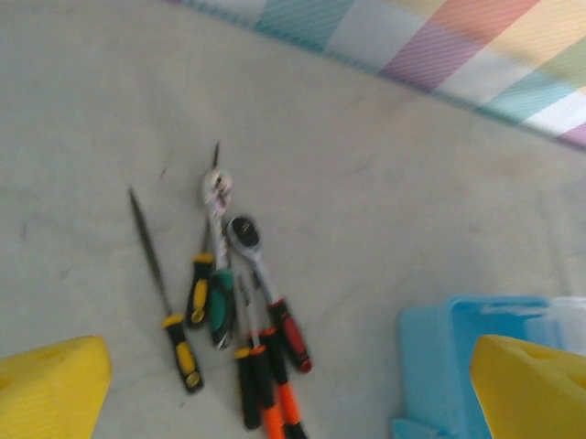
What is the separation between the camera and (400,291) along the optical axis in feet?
1.257

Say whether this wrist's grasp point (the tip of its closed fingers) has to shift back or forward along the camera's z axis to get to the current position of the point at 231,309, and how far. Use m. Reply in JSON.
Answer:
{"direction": "forward", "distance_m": 0.201}

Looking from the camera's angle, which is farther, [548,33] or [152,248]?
[548,33]

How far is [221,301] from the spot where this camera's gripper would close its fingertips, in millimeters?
207

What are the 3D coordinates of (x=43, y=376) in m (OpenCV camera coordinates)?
(-0.048, 0.031, 0.070)

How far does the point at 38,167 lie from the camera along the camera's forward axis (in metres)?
0.282

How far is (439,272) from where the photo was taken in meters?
0.411

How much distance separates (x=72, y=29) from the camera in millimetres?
323

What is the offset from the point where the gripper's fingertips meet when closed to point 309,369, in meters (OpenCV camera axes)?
(0.017, 0.092, 0.215)

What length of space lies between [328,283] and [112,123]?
0.807ft

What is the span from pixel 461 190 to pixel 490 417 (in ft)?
1.384

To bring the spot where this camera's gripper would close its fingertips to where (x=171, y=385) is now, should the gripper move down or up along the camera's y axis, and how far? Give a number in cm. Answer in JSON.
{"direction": "down", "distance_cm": 9.3}

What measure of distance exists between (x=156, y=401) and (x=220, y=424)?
5.4 centimetres

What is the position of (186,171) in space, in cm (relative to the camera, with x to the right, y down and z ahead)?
(-9.3, -4.5, 32.8)

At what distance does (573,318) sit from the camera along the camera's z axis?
1.146 ft

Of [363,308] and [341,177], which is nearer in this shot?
[363,308]

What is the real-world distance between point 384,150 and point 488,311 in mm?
207

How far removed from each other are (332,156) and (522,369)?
33.7 centimetres

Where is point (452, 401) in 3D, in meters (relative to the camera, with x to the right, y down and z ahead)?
(0.133, 0.147, 0.288)

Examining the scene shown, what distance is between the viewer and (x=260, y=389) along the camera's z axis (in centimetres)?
28.2

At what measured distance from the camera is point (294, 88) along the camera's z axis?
0.402 meters

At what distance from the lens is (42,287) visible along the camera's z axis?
26.2 centimetres

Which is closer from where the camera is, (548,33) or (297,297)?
(297,297)

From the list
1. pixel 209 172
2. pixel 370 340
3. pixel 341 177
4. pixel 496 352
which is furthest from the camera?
pixel 341 177

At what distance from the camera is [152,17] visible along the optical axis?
358mm

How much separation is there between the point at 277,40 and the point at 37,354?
0.424 meters

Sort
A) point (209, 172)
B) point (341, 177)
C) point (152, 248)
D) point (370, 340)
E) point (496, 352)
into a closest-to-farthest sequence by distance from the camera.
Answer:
1. point (496, 352)
2. point (152, 248)
3. point (209, 172)
4. point (370, 340)
5. point (341, 177)
